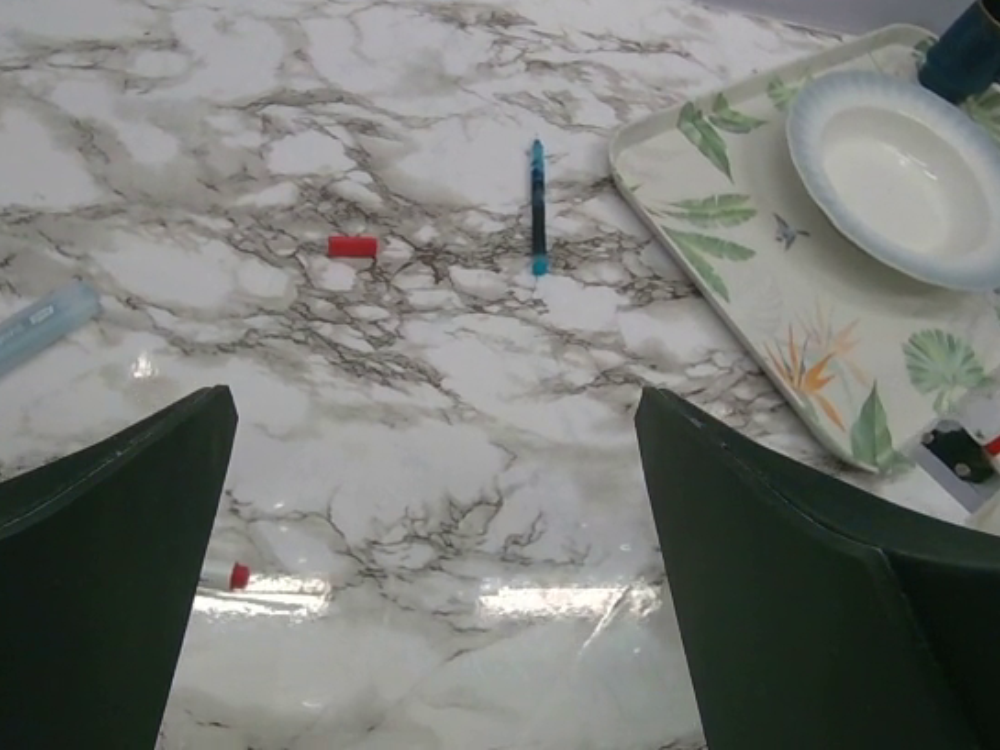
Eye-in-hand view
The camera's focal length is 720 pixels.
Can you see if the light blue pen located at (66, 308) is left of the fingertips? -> yes
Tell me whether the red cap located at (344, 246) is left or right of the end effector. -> left
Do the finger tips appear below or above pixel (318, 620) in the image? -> above
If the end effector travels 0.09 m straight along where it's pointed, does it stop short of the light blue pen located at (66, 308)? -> yes
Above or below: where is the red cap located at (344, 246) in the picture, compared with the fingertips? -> above
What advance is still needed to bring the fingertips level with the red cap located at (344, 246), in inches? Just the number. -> 10
